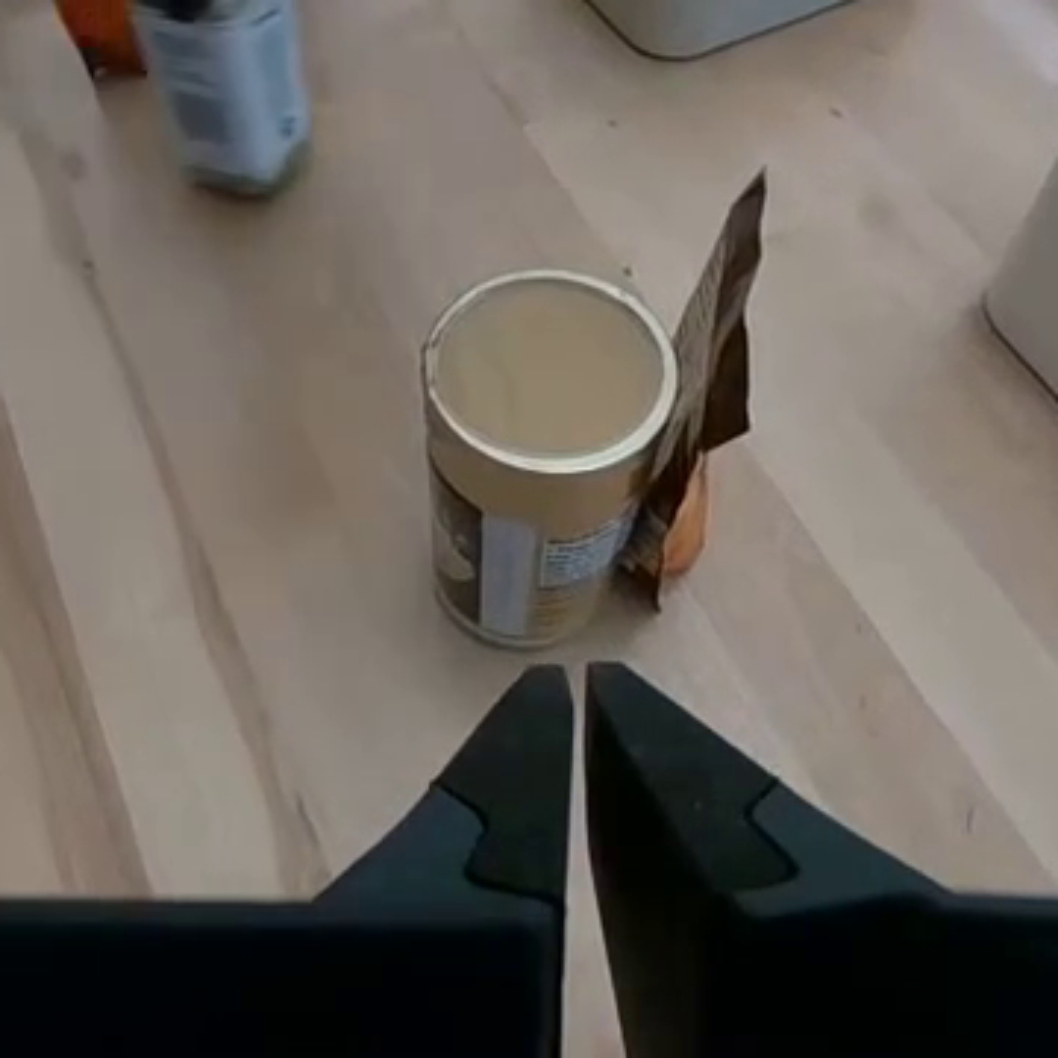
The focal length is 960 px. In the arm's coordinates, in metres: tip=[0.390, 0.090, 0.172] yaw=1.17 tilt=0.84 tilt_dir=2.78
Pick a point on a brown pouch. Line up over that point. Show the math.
Brown pouch: at (706, 424)
Spot straight below the gripper: (551, 898)
Error right in the image ≈ 0.036 m
Error up in the image ≈ 0.088 m
Image right, in the arm's axes = (cos(yaw), sin(yaw)) = (cos(1.17), sin(1.17)) = (0.390, 0.921)
Image up, in the arm's axes = (-sin(yaw), cos(yaw)) = (-0.921, 0.390)
Move = error right × image right + error up × image up = 0.036 × (0.390, 0.921) + 0.088 × (-0.921, 0.390) = (-0.067, 0.067) m
Target = tip + move = (0.390, 0.090) + (-0.067, 0.067) = (0.323, 0.157) m
Length of the move = √((-0.067)² + 0.067²) = 0.095 m
Lined up before the move (within 0.02 m)? 0.095 ≥ 0.02, so no
